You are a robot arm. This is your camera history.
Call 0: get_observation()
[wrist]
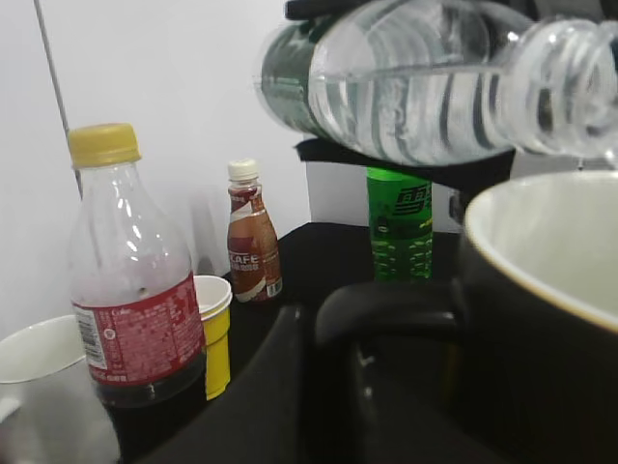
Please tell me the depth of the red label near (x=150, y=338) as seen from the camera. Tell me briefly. The depth of the red label near (x=150, y=338) is 23.6 cm.
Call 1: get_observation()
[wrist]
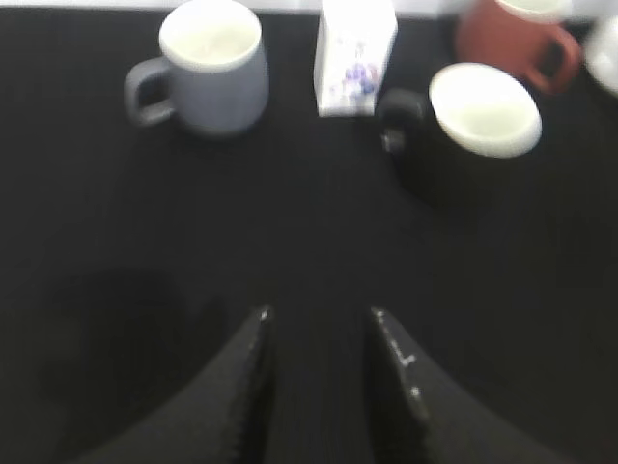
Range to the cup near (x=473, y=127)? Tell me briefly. The depth at the cup near (x=473, y=127) is 36.5 cm.
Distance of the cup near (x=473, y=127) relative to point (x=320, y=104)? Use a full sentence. The segment joining point (x=320, y=104) and the cup near (x=473, y=127) has a length of 15.0 cm.
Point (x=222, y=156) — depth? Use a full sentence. In this image, the depth of point (x=222, y=156) is roughly 42.0 cm.
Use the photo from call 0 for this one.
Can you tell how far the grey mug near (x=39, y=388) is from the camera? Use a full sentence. Seen from the camera, the grey mug near (x=39, y=388) lies at a depth of 30.1 cm.
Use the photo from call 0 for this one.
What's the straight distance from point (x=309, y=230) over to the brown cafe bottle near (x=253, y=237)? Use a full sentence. The actual distance between point (x=309, y=230) and the brown cafe bottle near (x=253, y=237) is close to 24.2 cm.
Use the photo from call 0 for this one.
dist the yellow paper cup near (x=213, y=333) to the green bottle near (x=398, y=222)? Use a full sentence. The green bottle near (x=398, y=222) lies at a distance from the yellow paper cup near (x=213, y=333) of about 20.0 cm.
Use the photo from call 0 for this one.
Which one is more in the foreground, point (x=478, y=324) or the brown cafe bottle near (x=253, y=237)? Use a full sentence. Of point (x=478, y=324) and the brown cafe bottle near (x=253, y=237), the camera is closer to point (x=478, y=324).
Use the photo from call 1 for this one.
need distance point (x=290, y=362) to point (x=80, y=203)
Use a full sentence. The actual distance between point (x=290, y=362) and point (x=80, y=203) is close to 21.0 cm.
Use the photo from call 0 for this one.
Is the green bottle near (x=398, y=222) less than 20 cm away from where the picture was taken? No
